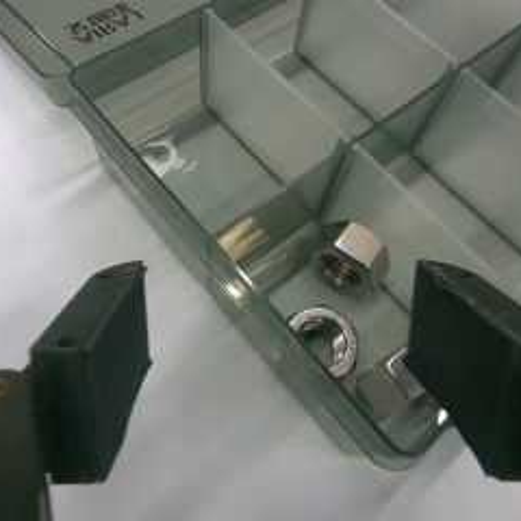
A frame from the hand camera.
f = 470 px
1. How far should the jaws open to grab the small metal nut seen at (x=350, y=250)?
about 23 mm
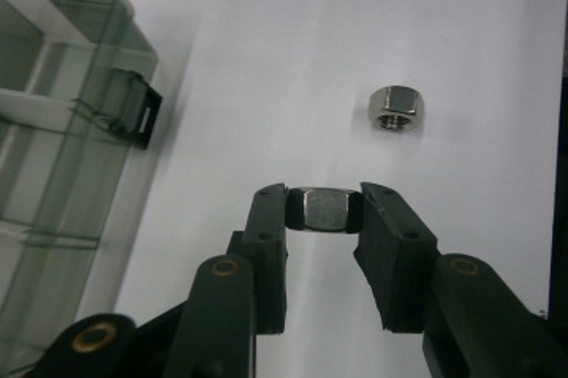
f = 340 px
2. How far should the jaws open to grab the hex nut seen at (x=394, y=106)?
about 21 mm
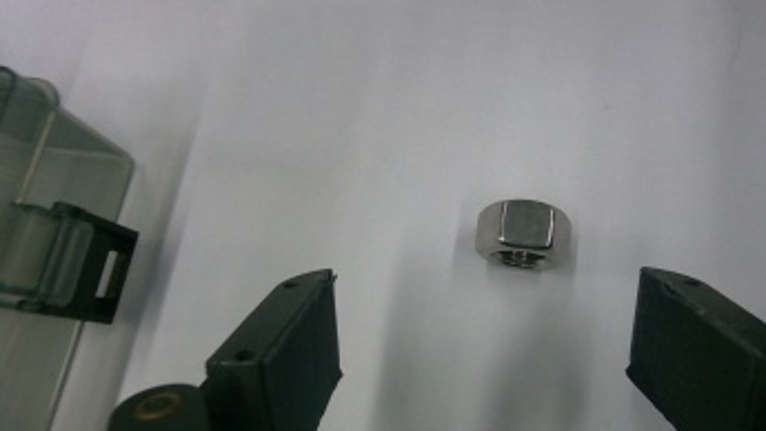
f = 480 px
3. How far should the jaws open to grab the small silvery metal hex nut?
about 22 mm
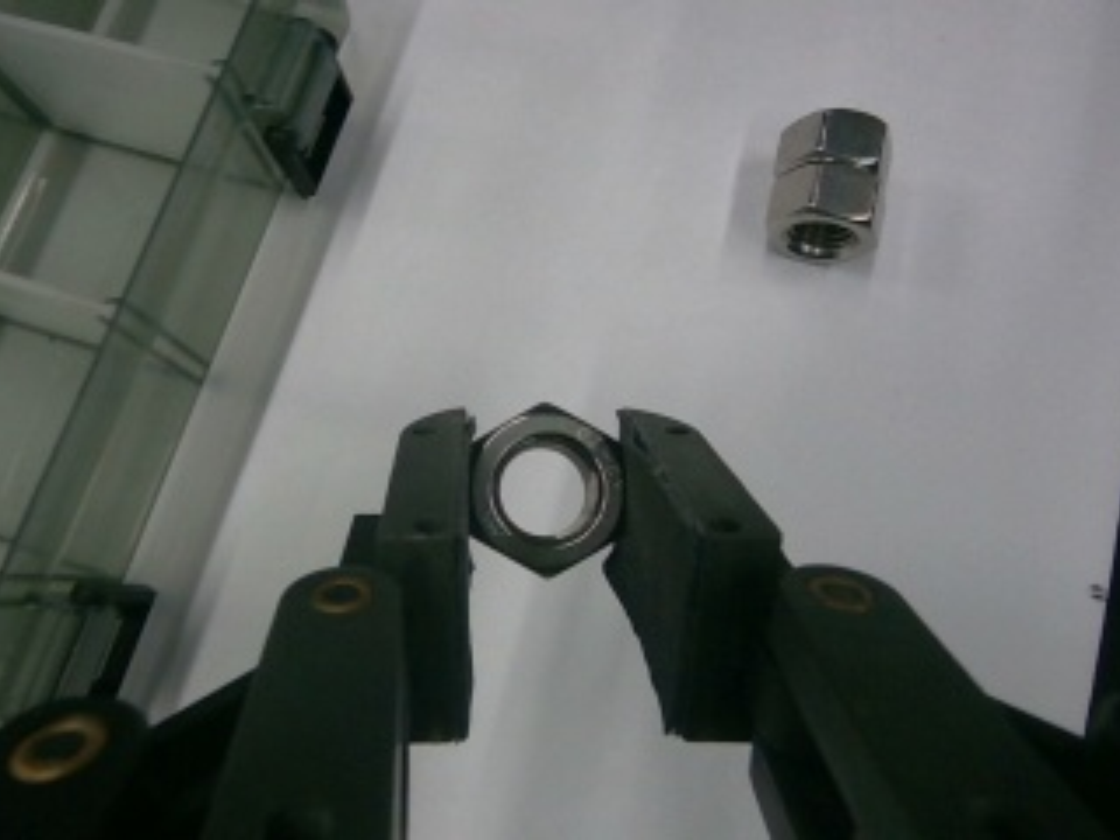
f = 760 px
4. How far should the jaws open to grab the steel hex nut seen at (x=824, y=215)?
about 20 mm
